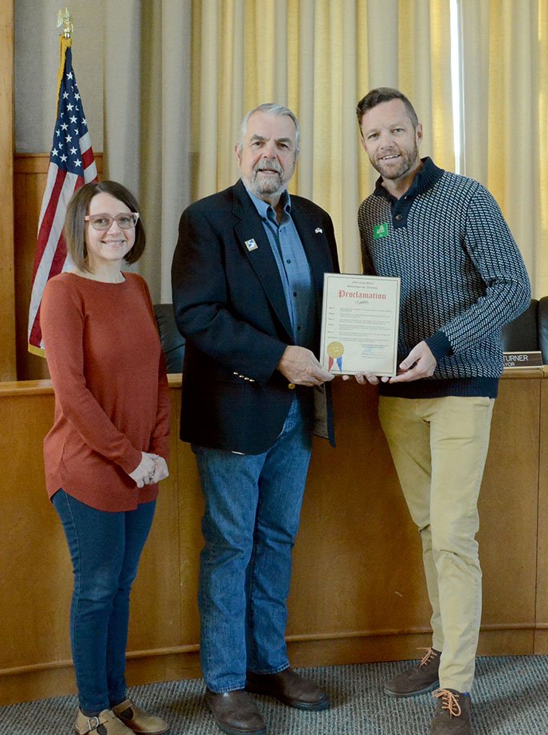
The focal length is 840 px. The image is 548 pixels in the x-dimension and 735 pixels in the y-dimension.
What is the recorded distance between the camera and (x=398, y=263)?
2.31 metres

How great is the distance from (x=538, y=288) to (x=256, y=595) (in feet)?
9.83

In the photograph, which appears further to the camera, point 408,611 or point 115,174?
point 115,174

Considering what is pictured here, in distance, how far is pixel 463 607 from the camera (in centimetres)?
224

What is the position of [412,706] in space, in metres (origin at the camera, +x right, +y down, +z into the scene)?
(0.40, 0.99, 2.44)

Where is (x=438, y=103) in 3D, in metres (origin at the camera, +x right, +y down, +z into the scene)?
(0.91, -1.46, 4.66)

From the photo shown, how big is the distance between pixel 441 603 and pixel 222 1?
11.5 feet

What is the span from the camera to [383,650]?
2.75m

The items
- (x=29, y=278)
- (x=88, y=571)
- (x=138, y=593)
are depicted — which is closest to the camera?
(x=88, y=571)

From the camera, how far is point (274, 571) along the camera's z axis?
2424 millimetres

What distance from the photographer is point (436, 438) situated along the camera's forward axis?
2.31m

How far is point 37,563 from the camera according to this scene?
2440 mm

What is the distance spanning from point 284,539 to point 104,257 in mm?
945

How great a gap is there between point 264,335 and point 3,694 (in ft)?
4.37

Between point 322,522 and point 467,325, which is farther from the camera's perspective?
point 322,522

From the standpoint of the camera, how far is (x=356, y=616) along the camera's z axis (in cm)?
271

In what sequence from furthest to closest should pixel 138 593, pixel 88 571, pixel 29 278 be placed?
pixel 29 278 → pixel 138 593 → pixel 88 571

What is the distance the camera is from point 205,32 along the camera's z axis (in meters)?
4.44

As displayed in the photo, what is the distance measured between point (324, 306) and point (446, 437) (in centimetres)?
49

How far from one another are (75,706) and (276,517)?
817 mm

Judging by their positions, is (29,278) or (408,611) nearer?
(408,611)

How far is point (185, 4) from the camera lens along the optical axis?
438 cm

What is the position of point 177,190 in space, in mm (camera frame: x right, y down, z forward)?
(-507, -924, 4422)
